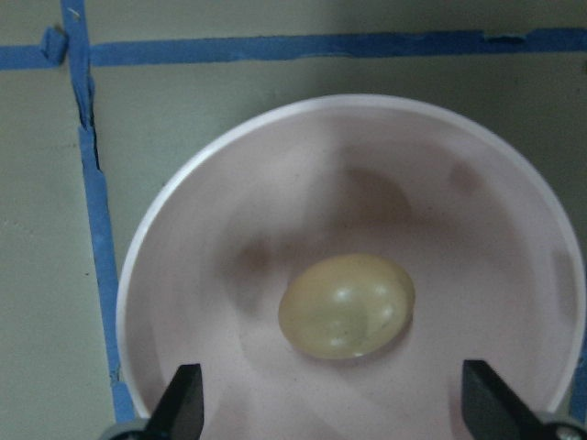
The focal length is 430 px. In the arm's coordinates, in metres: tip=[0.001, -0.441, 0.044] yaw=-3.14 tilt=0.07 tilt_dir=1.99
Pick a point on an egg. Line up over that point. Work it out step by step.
Egg: pixel (349, 302)
Going straight down, the gripper lands at: (325, 357)
Error right in the image ≈ 0.010 m
Error up in the image ≈ 0.023 m
Image right, in the arm's axes = (cos(yaw), sin(yaw)) = (cos(-3.14), sin(-3.14)) = (-1.000, -0.002)
Image up, in the arm's axes = (-sin(yaw), cos(yaw)) = (0.002, -1.000)
Move = error right × image right + error up × image up = 0.010 × (-1.000, -0.002) + 0.023 × (0.002, -1.000) = (-0.010, -0.023) m
Goal = tip + move = (0.001, -0.441) + (-0.010, -0.023) = (-0.009, -0.464) m
Distance to move = √((-0.010)² + (-0.023)²) = 0.025 m
Lined up to begin with (within 0.02 m)? 0.025 ≥ 0.02, so no
